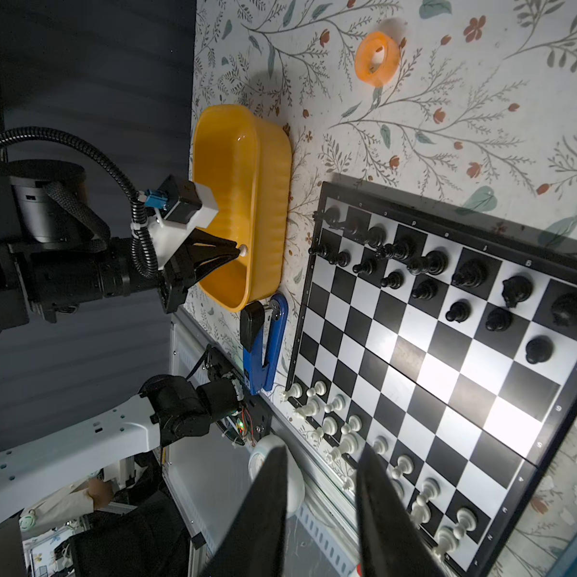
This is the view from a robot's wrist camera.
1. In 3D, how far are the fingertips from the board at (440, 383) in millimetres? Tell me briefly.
224 mm from the fingertips.
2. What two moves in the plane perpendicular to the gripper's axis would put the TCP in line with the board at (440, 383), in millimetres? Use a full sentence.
It's 107 mm to the right and 119 mm down in the gripper's frame.
